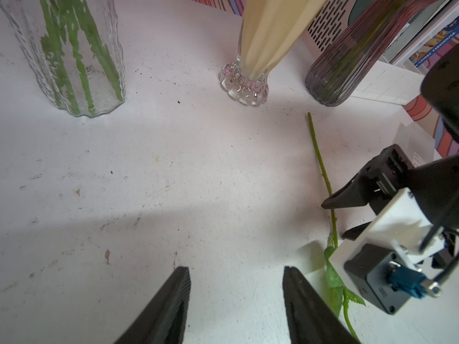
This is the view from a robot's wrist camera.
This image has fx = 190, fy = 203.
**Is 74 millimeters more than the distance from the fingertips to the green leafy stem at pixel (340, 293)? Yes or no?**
No

